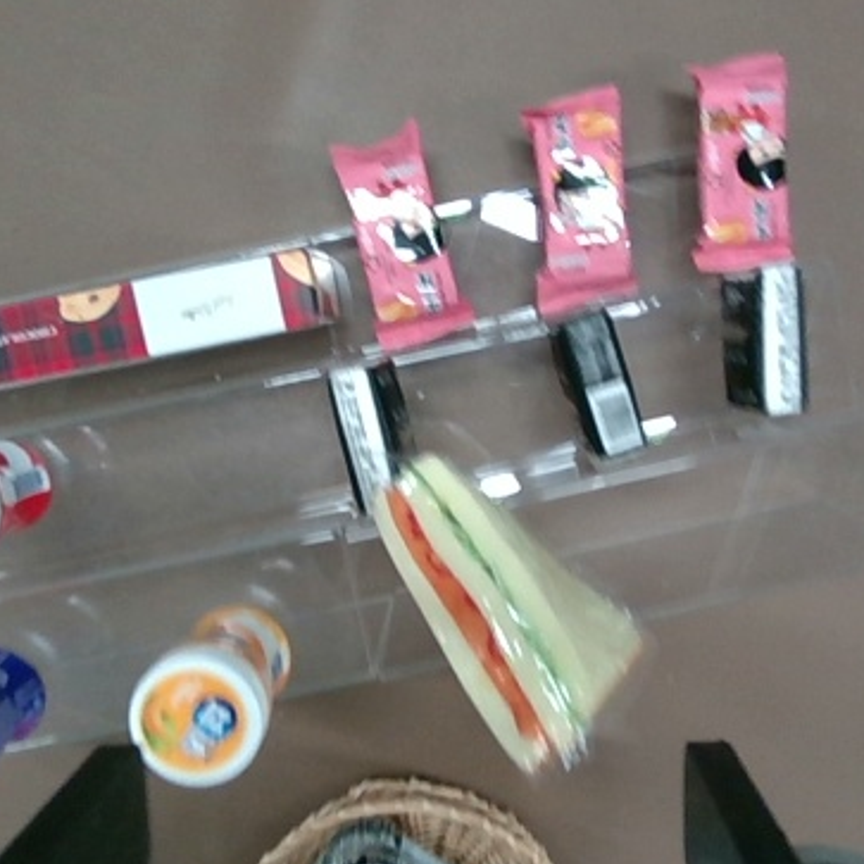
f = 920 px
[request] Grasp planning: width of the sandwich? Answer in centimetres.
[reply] 6.5
